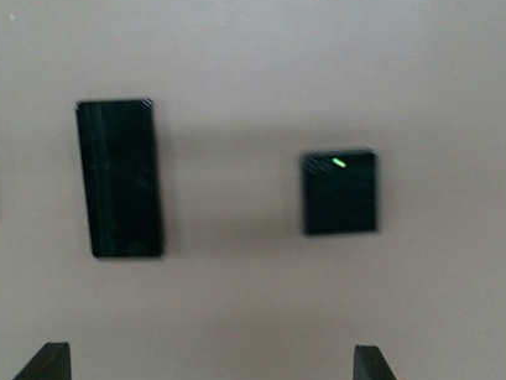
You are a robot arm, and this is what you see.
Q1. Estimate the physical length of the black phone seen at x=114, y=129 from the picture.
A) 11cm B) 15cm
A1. B)

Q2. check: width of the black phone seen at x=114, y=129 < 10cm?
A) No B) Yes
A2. B)

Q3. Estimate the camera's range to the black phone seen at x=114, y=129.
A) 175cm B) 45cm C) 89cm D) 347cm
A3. B)

